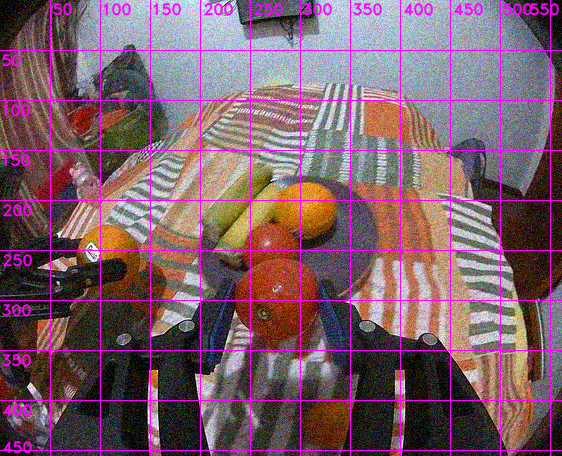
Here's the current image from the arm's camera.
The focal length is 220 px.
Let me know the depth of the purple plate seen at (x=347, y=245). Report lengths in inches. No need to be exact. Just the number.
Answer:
8
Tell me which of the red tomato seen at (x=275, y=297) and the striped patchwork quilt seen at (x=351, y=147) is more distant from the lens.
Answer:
striped patchwork quilt
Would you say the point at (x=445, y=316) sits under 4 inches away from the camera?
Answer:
no
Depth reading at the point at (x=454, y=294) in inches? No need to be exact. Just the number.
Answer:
6
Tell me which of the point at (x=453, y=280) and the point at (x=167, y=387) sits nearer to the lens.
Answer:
point at (x=167, y=387)
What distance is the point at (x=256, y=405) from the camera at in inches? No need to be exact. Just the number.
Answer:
5
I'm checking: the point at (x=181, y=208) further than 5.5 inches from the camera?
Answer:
yes
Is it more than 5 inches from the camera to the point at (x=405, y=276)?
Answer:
yes
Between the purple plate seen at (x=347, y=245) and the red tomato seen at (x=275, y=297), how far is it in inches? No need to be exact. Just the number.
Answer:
5
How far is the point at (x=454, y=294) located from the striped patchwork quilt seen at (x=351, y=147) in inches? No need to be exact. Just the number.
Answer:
12
